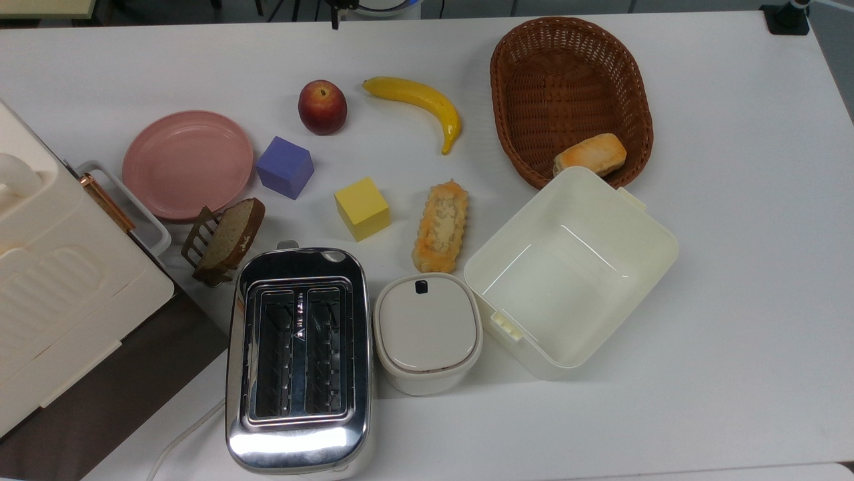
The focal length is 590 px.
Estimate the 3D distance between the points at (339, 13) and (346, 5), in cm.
2.5
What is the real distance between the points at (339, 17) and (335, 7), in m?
0.024
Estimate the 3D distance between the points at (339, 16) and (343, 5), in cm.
2.1
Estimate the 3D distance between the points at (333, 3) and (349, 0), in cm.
2.2
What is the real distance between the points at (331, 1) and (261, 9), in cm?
9.9
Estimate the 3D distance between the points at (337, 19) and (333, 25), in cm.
1.0
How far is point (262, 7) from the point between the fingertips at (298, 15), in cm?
4.4
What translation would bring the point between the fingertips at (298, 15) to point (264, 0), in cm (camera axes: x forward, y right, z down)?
-0.9, -4.0, -1.6
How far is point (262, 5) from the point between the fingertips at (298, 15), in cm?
4.4
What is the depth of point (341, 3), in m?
0.704
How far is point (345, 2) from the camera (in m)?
0.694
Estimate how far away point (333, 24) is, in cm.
73.5
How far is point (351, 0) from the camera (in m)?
0.690
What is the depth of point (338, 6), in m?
0.702
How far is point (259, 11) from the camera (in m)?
0.733
